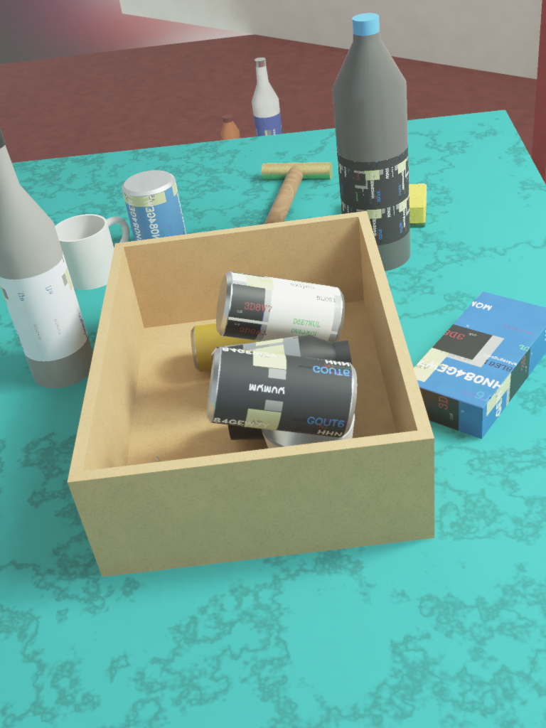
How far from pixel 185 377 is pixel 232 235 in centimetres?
17.6

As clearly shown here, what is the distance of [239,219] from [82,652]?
29.39 inches

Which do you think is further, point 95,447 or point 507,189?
point 507,189

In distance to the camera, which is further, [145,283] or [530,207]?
[530,207]

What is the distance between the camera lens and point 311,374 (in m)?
0.72

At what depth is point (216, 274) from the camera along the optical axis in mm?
1043

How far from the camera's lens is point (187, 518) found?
2.415 ft

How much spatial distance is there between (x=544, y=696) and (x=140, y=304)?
64.5 cm

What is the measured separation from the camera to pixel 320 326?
0.86 metres

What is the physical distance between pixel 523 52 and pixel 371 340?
356.9cm

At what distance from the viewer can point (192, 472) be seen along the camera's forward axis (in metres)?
0.70

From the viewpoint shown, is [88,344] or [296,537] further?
[88,344]

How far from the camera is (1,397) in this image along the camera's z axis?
3.309 feet

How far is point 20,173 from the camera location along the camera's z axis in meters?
1.53

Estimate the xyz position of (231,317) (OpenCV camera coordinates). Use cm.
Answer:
(-4.1, -4.6, 84.8)

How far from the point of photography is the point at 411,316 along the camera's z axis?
41.04 inches

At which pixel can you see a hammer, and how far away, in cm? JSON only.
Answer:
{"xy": [291, 183], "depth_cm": 131.7}

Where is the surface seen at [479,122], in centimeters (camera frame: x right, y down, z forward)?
(35.3, -41.2, 147.3)
